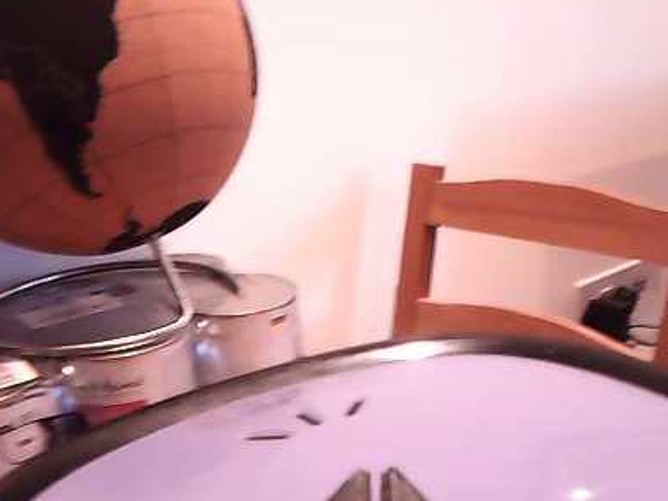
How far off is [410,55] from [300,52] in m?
0.17

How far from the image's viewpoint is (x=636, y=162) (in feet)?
4.44

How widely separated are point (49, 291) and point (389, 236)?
469 mm

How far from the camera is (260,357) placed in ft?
1.96

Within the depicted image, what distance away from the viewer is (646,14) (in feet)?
4.13

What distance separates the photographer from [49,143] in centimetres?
45.7

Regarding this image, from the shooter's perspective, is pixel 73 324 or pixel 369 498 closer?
pixel 369 498

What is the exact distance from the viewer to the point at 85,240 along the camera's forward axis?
1.708ft

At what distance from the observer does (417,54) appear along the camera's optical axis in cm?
96.3

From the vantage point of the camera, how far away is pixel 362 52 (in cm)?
90.8

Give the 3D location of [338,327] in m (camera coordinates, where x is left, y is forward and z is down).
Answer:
(-0.005, 0.976, 0.098)

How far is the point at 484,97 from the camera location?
1.06 meters

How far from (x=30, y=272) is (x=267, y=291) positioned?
228 mm

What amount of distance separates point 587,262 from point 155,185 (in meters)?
1.02

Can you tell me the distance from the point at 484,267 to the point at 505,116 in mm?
220

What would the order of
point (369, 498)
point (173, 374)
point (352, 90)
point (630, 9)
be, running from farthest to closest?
1. point (630, 9)
2. point (352, 90)
3. point (173, 374)
4. point (369, 498)

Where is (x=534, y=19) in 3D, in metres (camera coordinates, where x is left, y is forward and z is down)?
(-0.273, 1.088, -0.312)

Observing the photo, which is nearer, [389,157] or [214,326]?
[214,326]

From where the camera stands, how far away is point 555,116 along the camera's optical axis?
1174mm

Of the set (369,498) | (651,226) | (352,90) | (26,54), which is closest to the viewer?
(369,498)

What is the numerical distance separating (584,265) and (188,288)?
35.11 inches

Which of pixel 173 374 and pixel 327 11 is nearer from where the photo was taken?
pixel 173 374

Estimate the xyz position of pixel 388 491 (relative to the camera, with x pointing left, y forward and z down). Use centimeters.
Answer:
(-0.8, 11.7, 3.7)
